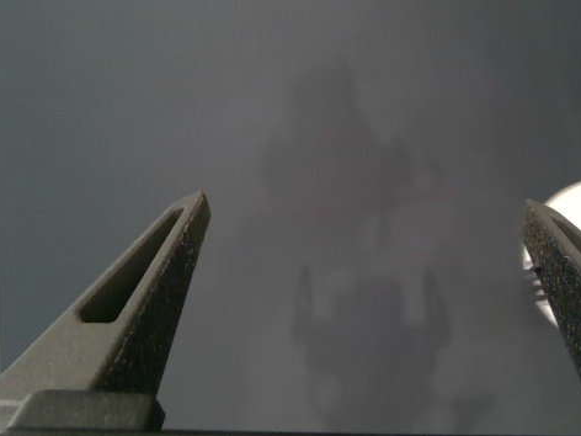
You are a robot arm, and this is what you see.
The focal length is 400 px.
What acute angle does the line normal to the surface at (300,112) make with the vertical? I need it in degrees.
0 deg
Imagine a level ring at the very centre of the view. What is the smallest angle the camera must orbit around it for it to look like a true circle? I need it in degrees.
14 deg
